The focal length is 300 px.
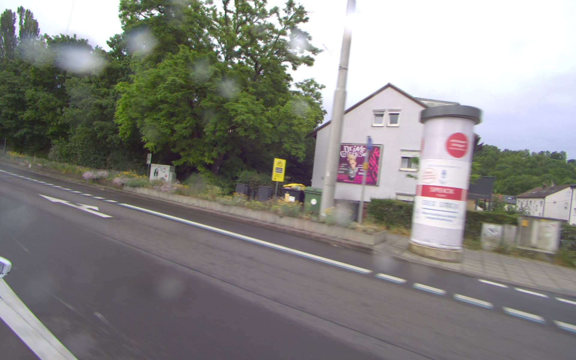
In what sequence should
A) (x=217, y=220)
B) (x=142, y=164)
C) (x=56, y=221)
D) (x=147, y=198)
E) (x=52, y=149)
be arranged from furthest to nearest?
(x=52, y=149) → (x=142, y=164) → (x=147, y=198) → (x=217, y=220) → (x=56, y=221)

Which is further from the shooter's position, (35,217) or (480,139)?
(480,139)

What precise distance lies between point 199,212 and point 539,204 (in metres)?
83.7

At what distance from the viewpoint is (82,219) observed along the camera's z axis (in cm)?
761

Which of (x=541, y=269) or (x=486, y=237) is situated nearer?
(x=541, y=269)

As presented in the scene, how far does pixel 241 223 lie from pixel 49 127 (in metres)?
30.9

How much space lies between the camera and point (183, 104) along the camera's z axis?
1742 cm

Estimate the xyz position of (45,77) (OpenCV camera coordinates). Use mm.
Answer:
(-23651, -10313, 28702)

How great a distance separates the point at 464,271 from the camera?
24.5 feet

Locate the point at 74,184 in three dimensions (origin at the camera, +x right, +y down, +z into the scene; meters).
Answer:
(-12.36, -0.18, 17.00)

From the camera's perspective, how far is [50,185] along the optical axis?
591 inches

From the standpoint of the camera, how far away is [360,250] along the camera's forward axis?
337 inches

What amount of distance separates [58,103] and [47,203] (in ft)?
85.5

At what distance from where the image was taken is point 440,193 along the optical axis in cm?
835

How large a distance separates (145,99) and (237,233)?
1311 cm

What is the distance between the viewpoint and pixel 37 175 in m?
20.2

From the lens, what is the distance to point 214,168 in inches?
865

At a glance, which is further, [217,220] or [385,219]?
[385,219]

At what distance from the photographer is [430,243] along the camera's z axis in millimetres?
8456

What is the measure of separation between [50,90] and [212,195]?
101 ft

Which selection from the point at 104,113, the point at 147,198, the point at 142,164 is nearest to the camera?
the point at 147,198

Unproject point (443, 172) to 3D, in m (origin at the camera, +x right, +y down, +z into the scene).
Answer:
(4.36, -0.43, 8.37)

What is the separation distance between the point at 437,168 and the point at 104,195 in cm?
1382
